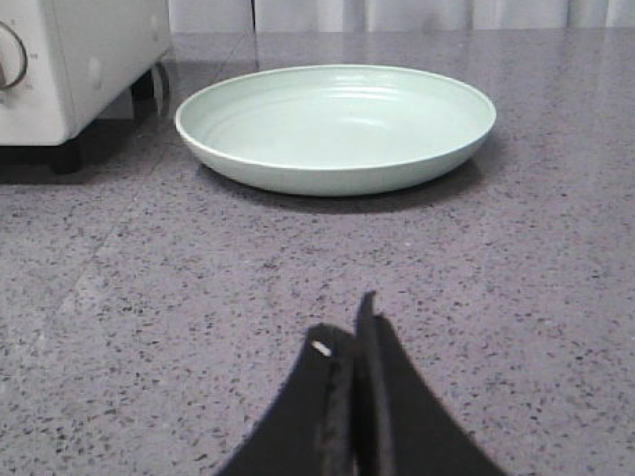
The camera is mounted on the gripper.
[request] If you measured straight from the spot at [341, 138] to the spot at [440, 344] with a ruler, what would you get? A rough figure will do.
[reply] 8 inches
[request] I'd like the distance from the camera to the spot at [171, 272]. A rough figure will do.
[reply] 12 inches
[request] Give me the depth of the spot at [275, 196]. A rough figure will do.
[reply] 15 inches
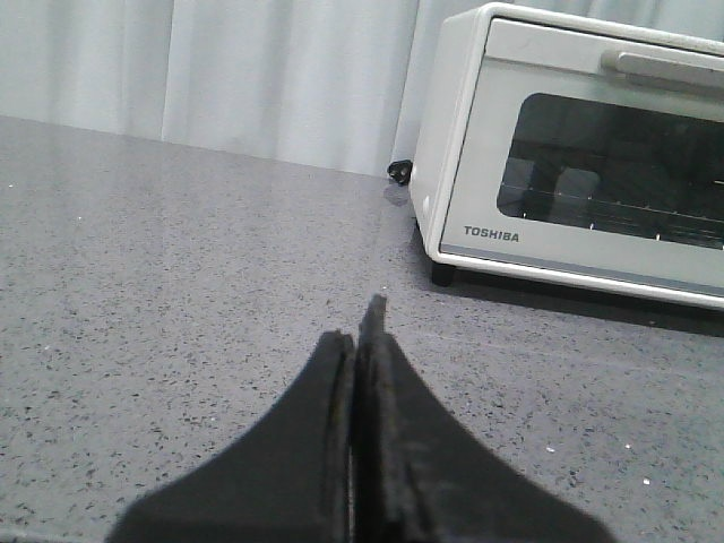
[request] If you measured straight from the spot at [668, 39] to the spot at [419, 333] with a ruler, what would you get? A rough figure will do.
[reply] 9 inches
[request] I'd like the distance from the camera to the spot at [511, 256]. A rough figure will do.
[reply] 16 inches
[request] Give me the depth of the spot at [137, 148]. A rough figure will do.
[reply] 28 inches
